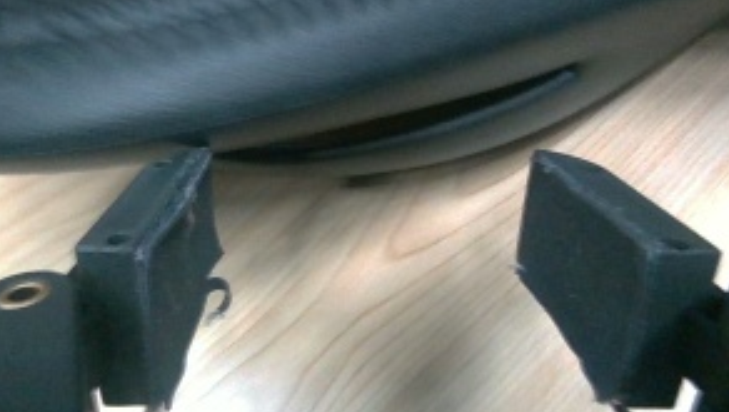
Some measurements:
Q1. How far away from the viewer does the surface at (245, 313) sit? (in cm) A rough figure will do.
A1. Approximately 15 centimetres.

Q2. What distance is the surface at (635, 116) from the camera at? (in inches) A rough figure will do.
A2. Roughly 6 inches.

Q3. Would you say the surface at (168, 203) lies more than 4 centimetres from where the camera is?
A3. yes

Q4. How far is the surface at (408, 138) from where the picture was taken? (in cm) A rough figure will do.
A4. Estimated at 14 centimetres.

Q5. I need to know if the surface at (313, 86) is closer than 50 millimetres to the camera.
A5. no

